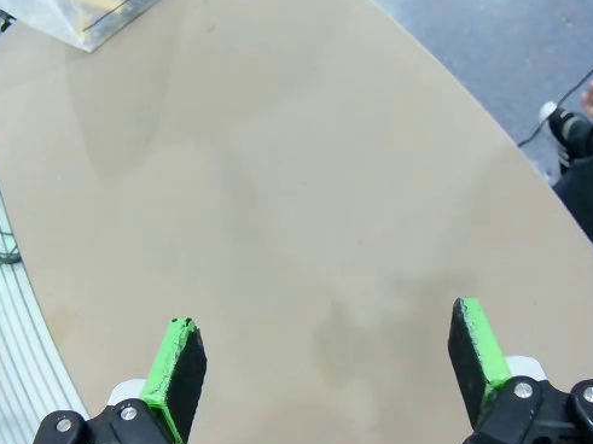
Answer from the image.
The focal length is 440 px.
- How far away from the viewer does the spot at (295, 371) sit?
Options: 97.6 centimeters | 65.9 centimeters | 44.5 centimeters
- 44.5 centimeters
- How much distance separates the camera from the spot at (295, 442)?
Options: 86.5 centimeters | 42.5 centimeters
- 42.5 centimeters
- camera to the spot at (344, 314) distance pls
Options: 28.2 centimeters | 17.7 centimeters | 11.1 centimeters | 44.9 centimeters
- 44.9 centimeters
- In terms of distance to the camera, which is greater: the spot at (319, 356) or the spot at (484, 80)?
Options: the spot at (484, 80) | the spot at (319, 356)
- the spot at (484, 80)
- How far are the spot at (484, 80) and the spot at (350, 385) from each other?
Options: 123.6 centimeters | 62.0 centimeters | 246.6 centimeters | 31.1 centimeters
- 123.6 centimeters
